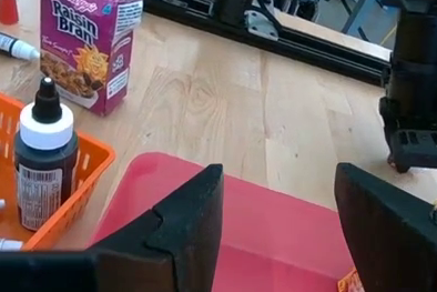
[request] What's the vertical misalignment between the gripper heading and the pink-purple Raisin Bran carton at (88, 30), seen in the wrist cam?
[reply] That's 1.8 cm up, gripper frame.
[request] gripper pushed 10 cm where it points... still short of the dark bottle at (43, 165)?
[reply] No
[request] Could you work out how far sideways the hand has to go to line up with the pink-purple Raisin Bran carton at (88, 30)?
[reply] 13.9 cm to the left, roughly.
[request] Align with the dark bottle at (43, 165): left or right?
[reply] The dark bottle at (43, 165)? left.
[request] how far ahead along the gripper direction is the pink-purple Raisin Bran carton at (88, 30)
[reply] 20.3 cm forward.
